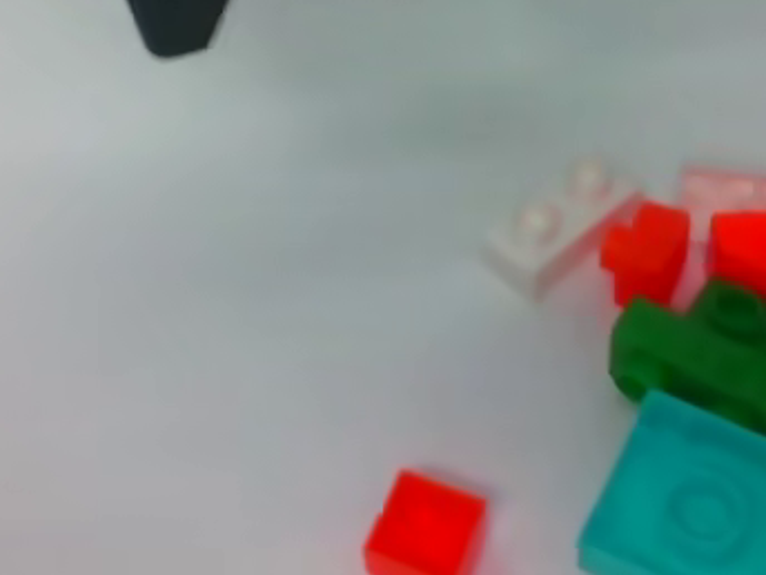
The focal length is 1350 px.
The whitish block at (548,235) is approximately 1.4 cm in width.
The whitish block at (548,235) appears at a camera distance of 26.2 cm.
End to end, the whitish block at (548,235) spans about 3.2 cm.
